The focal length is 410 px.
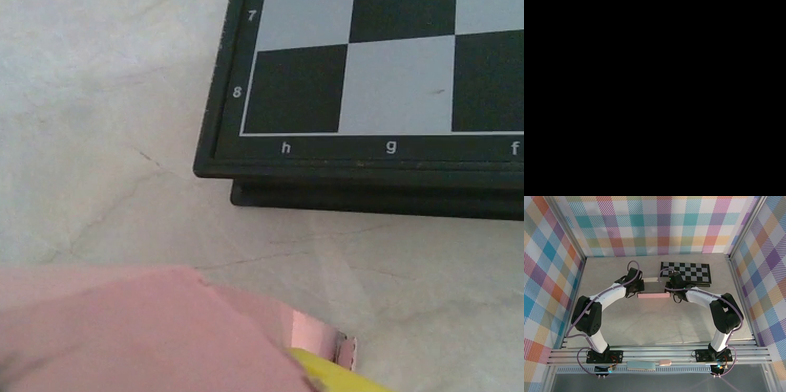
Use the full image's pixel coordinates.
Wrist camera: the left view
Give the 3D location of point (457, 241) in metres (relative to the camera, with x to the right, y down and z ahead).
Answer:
(0.081, 0.019, 0.168)

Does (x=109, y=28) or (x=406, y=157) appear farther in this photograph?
(x=109, y=28)

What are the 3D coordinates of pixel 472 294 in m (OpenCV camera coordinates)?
(0.084, 0.039, 0.160)

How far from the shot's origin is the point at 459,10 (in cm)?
15.7

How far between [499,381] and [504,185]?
0.244 ft

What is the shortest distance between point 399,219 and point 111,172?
0.162 meters

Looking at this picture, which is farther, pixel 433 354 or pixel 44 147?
pixel 44 147

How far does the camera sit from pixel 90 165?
249mm

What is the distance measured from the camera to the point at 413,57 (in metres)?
0.157

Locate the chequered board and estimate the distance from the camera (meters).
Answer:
[421,58], 0.156 meters

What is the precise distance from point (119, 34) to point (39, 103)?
72 mm

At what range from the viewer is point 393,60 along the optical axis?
15.9 cm

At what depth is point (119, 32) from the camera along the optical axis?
27.9cm

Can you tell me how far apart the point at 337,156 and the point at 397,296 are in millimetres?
65

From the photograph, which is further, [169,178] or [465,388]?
[169,178]

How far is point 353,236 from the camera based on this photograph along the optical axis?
0.183 meters

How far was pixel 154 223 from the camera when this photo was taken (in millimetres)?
221

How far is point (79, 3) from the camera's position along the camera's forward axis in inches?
11.97
